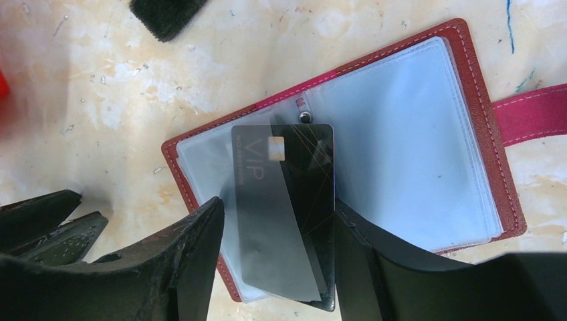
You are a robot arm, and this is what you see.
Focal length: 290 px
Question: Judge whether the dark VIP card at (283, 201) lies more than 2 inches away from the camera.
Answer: Yes

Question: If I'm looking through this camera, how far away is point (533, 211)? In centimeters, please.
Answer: 13.8

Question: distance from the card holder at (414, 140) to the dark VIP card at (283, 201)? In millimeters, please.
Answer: 69

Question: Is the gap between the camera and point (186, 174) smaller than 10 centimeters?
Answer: No

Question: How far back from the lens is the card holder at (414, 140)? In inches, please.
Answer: 5.4

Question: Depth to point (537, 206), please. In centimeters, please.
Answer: 13.7

